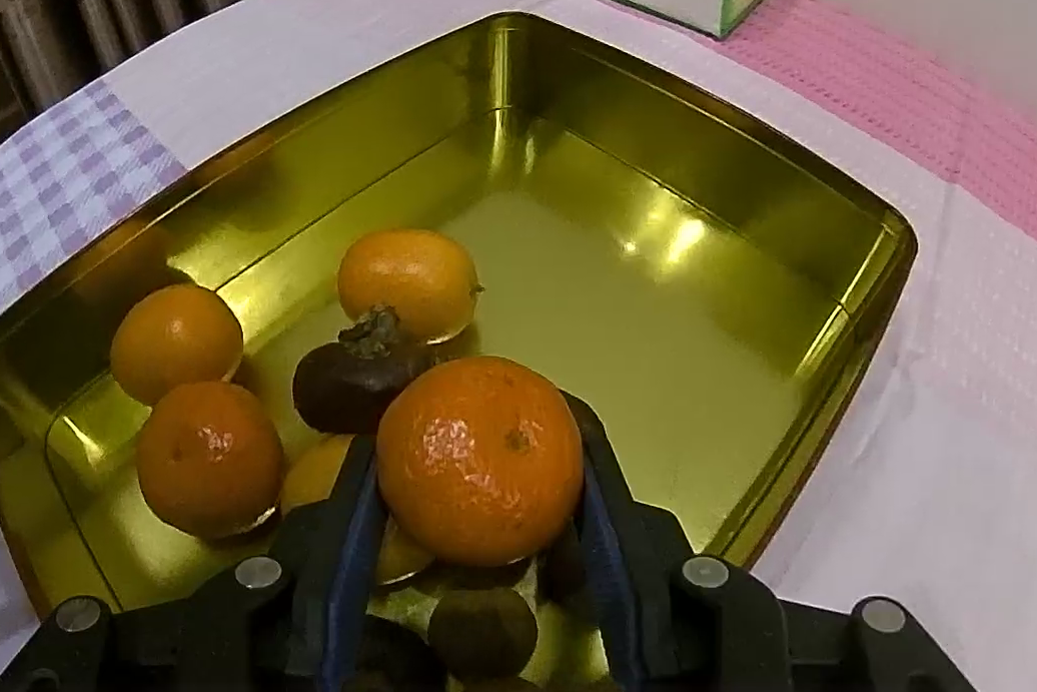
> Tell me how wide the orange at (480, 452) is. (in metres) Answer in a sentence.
Width-wise, the orange at (480, 452) comes in at 0.036 m.
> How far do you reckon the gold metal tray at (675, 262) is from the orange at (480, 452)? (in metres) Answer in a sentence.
The straight-line distance between the gold metal tray at (675, 262) and the orange at (480, 452) is 0.130 m.
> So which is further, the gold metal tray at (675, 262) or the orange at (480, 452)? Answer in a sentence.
Seen from the camera, of the gold metal tray at (675, 262) and the orange at (480, 452) the further one is the gold metal tray.
